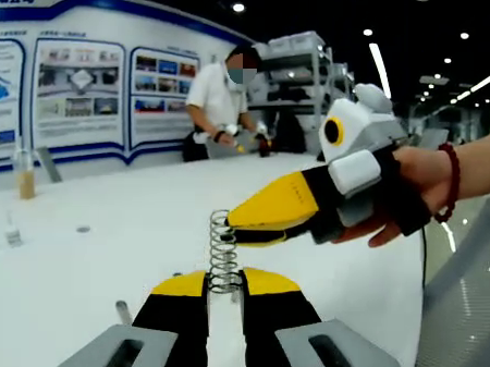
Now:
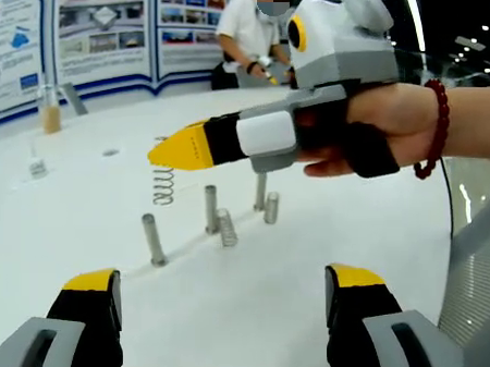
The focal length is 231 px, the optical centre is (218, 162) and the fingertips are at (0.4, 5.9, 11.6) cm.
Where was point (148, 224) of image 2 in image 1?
[122, 310]
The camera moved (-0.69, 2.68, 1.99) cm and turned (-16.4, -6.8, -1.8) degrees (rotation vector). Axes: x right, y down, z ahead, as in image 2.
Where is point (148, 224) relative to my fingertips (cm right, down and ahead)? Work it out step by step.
In image 1: (122, 310)
Lens distortion: too large to triangulate
Estimated depth ≈ 18.5 cm
Right of the camera ≈ -5.9 cm
Down from the camera ≈ 5.3 cm
Offset = (right, down, depth) - fingertips = (-5.9, 5.3, 18.5) - (0.4, 5.9, 11.6) = (-6.3, -0.6, 6.9) cm
Would the fingertips close on that exact spot? no
